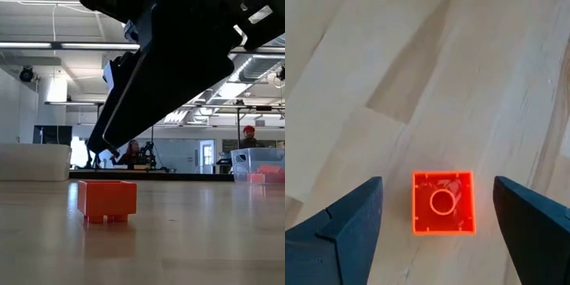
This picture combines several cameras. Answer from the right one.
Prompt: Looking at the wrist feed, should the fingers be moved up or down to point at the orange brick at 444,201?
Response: Shift down, then it points at the orange brick at 444,201.

